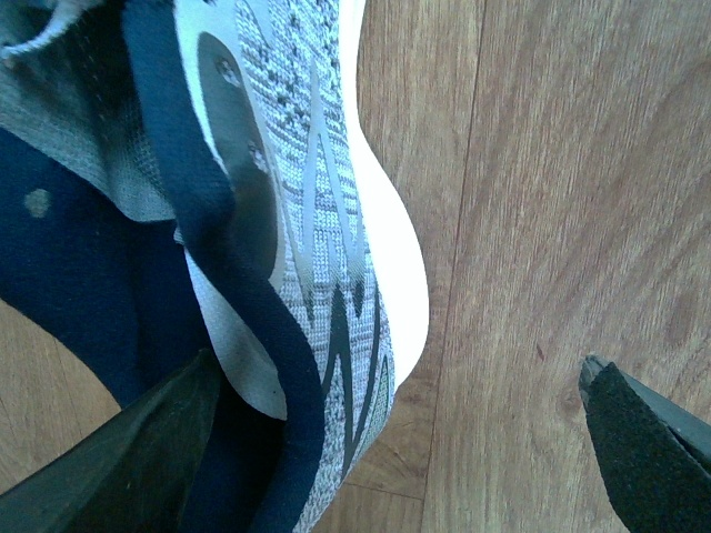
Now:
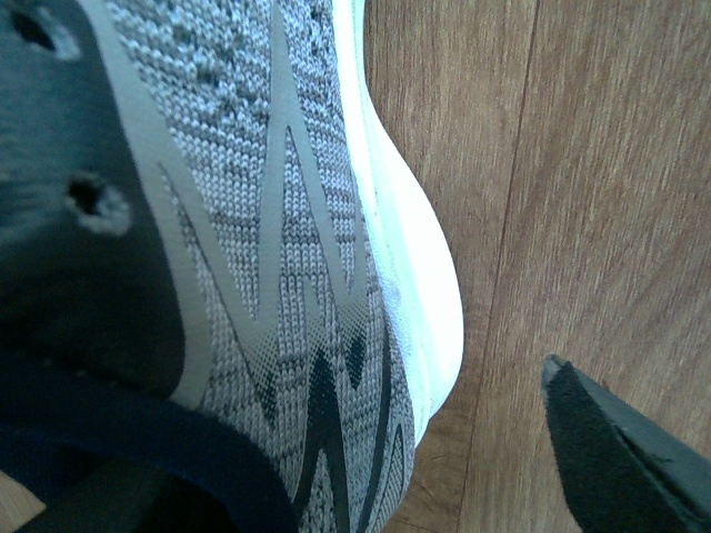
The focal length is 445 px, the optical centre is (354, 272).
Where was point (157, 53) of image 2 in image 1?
[261, 85]
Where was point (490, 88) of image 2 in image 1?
[446, 117]
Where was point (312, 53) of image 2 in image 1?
[331, 88]
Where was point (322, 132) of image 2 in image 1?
[337, 140]
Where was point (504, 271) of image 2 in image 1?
[459, 258]
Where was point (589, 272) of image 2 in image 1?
[522, 257]
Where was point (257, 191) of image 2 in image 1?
[302, 173]
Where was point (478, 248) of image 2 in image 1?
[439, 239]
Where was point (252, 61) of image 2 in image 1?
[302, 92]
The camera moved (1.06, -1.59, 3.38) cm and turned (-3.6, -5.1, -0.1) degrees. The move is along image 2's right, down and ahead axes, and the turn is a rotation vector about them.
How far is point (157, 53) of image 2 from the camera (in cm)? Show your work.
Same point in image 1: (261, 85)
Lens distortion: small
Without the rotation = (261, 85) rotated by (3.6, 5.1, 0.1) degrees = (300, 54)
Disparity in x = 300 - 157 = 143 px
Pixels from centre = 300 - 354 = -54 px
Depth = (focal length * move right - pixels from centre * move ahead) / disparity = (445 * 1.06 - (-54) * 3.38) / 143 = (471.7 - (-182.52)) / 143 = 654.22 / 143 = 4.6 cm
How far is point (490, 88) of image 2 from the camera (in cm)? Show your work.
Same point in image 1: (446, 117)
Lens distortion: small
Without the rotation = (446, 117) rotated by (3.6, 5.1, 0.1) degrees = (491, 81)
Disparity in y = 81 - 88 = -7 px, too small to triangulate
Depth: about 11.6 cm
